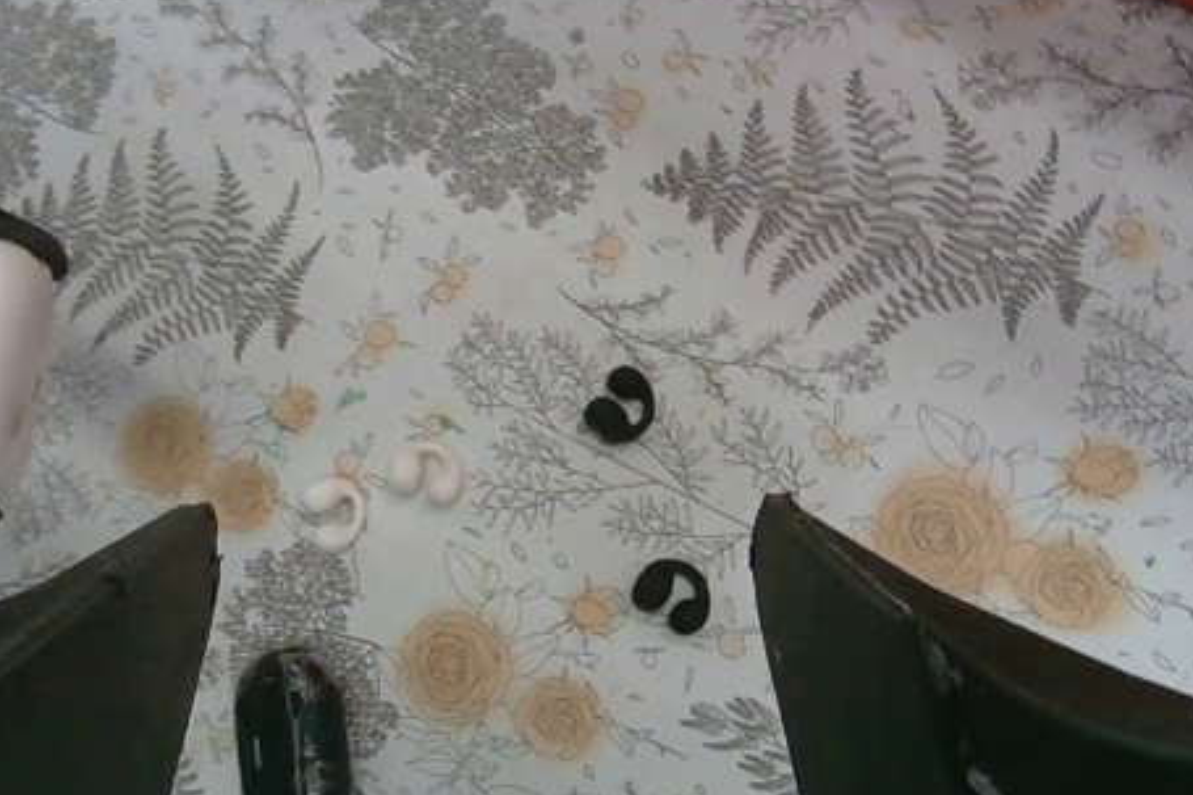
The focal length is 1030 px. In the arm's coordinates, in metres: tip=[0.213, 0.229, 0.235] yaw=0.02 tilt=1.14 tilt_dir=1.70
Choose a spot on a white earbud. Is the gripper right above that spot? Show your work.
White earbud: pixel (444, 486)
Spot straight below the gripper: (637, 606)
Gap right in the image: about -0.068 m
Gap up in the image: about 0.042 m
Image right, in the arm's axes = (cos(yaw), sin(yaw)) = (cos(0.02), sin(0.02)) = (1.000, 0.020)
Image up, in the arm's axes = (-sin(yaw), cos(yaw)) = (-0.020, 1.000)
Move = gap right * image right + gap up * image up = -0.068 * (1.000, 0.020) + 0.042 * (-0.020, 1.000) = (-0.069, 0.041) m
Goal = tip + move = (0.213, 0.229) + (-0.069, 0.041) = (0.144, 0.270) m
Distance to move = sqrt((-0.069)^2 + 0.041^2) = 0.080 m
Lined up (within 0.02 m)? 0.080 >= 0.02, so no
